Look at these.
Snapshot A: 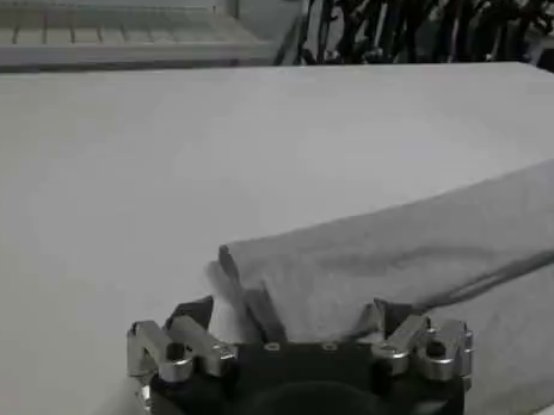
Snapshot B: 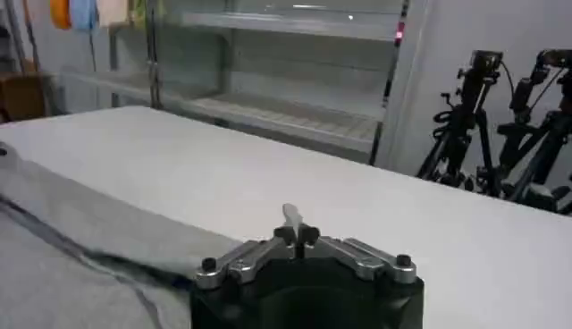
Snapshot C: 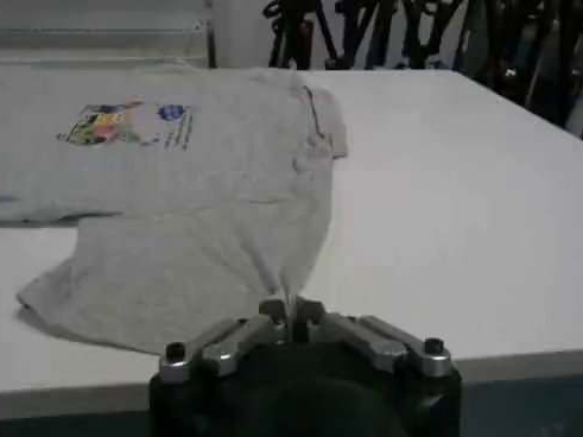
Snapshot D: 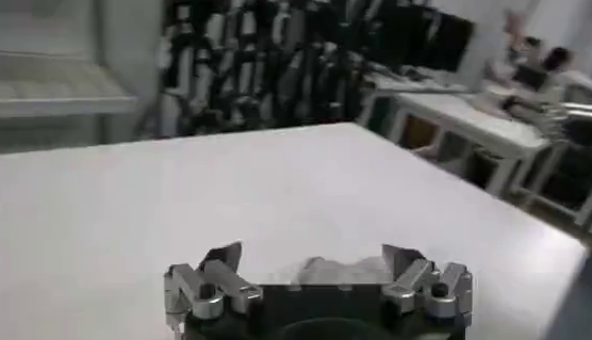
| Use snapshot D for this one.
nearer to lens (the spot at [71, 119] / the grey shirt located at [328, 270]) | grey shirt located at [328, 270] |
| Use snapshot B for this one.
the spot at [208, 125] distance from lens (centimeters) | 84 |
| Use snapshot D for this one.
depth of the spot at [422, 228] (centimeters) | 57 |
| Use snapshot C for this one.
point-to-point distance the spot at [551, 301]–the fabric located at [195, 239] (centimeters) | 24 |
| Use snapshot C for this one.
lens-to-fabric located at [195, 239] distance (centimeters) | 29 |
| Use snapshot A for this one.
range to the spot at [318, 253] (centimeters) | 30 |
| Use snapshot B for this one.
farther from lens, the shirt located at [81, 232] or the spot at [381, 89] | spot at [381, 89] |
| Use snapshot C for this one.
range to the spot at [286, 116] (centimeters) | 50 |
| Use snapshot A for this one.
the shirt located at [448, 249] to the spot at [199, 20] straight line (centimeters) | 108 |
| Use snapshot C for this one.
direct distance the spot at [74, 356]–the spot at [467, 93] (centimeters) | 63 |
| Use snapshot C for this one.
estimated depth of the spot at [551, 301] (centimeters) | 25 |
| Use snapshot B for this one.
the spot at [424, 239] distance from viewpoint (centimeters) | 42 |
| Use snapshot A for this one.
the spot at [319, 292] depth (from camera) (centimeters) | 26 |
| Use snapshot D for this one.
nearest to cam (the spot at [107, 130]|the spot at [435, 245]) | spot at [435, 245] |
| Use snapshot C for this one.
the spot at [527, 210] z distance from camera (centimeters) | 34 |
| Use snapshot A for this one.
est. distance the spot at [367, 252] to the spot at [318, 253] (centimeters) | 4 |
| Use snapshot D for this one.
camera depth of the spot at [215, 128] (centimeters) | 122 |
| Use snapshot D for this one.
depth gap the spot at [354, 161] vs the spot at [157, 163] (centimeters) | 20 |
